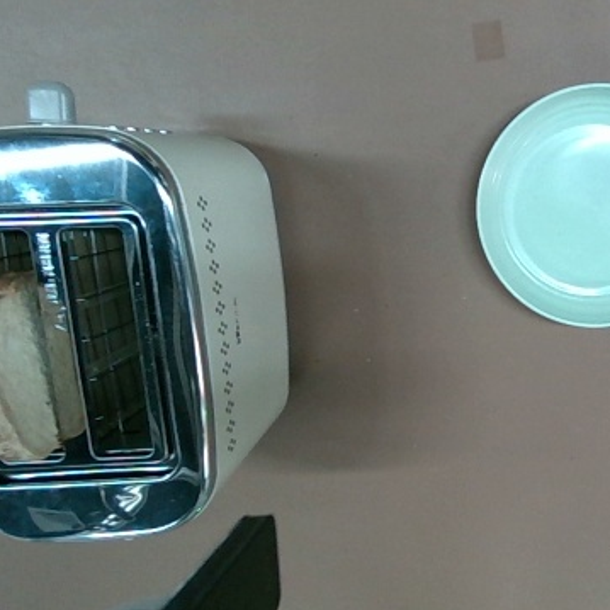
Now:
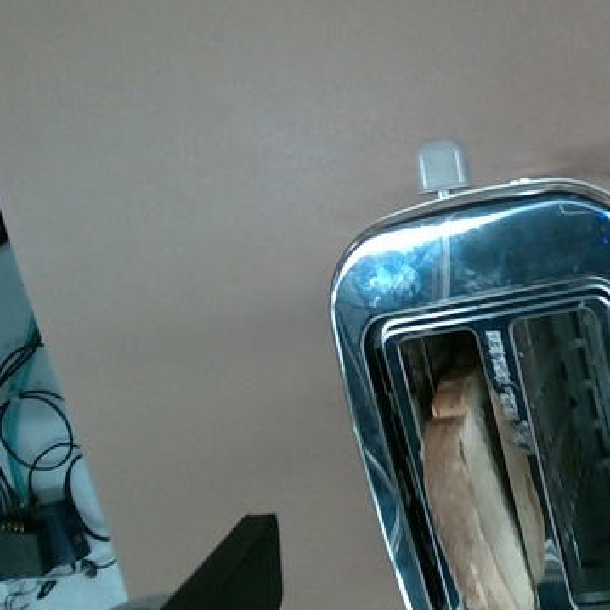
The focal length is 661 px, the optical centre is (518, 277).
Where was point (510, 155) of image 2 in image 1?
[162, 109]
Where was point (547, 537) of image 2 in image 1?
[80, 401]
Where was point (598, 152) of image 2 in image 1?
[237, 121]
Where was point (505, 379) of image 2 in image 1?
[49, 272]
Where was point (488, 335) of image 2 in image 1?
[38, 237]
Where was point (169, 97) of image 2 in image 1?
out of view
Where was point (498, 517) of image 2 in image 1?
[26, 376]
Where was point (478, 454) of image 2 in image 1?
[15, 326]
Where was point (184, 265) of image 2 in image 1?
out of view
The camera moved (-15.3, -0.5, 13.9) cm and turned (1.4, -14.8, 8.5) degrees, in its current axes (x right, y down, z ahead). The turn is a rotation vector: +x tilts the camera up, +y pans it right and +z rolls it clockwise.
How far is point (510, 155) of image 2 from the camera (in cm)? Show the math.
In image 1: (162, 109)
Lens distortion: small
Corrected for the turn = (162, 109) rotated by (-1.4, 14.8, -8.5) degrees = (343, 179)
Disparity in x = 343 - 510 = -167 px
Pixels from centre = 343 - 518 = -175 px
Depth = (focal length × move right - pixels from centre × move ahead) / disparity = (661 × (-15.3) - (-175) × 13.9) / (-167) = (-10113.3 - (-2432.5)) / (-167) = -7680.8 / (-167) = 46.0 cm
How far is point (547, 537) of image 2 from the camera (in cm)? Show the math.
In image 1: (80, 401)
Lens distortion: too large to triangulate
Depth ≈ 30.1 cm
